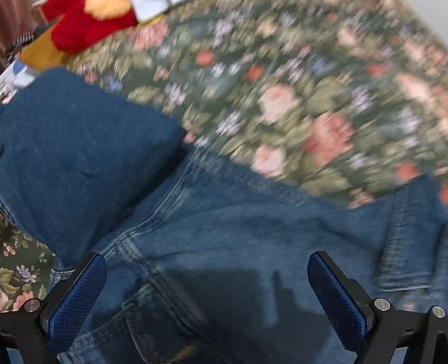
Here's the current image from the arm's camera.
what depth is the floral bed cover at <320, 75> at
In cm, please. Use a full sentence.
Along the camera's viewing axis, the floral bed cover at <320, 75> is 23.9 centimetres out.
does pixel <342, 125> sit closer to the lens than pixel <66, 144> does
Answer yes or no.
No
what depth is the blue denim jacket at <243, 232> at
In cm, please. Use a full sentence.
The camera is separated from the blue denim jacket at <243, 232> by 19.9 centimetres.
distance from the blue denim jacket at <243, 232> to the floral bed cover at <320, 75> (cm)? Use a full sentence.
The straight-line distance between the blue denim jacket at <243, 232> and the floral bed cover at <320, 75> is 19.3 centimetres.
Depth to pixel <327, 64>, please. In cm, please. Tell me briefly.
Pixel <327, 64> sits 23.8 centimetres from the camera.
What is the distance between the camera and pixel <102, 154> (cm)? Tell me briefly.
The camera sees pixel <102, 154> at a depth of 17.9 centimetres.
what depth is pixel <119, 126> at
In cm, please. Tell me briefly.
Along the camera's viewing axis, pixel <119, 126> is 18.5 centimetres out.
